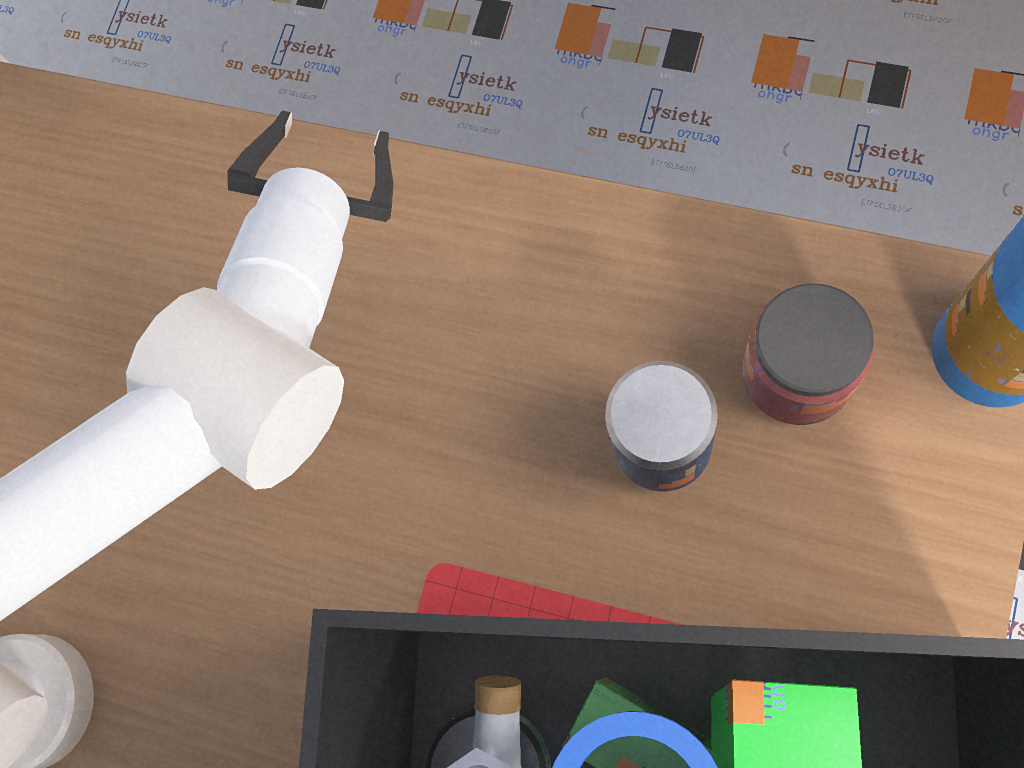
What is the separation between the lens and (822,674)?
734 mm

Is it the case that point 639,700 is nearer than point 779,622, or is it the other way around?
point 639,700

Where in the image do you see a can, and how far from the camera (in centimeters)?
(661, 425), 68.7 centimeters

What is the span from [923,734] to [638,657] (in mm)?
200

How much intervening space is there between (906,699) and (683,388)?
0.27 meters

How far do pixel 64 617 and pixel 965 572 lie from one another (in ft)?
2.26

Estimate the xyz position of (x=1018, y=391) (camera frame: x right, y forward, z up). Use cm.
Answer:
(34.9, 71.6, -0.5)

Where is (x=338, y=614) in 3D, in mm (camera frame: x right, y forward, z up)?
(-96, 576, -128)

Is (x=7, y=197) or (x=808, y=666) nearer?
(x=808, y=666)

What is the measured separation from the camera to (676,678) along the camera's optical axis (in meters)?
0.75

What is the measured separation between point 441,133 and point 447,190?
105.8 centimetres

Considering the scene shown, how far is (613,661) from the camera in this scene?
2.483 ft

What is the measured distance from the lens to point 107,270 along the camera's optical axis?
0.90 meters

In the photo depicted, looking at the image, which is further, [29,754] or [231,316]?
[29,754]

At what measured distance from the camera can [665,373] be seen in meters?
0.69

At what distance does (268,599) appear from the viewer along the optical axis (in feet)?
2.66

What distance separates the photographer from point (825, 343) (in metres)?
0.70

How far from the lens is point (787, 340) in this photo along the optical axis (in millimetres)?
702
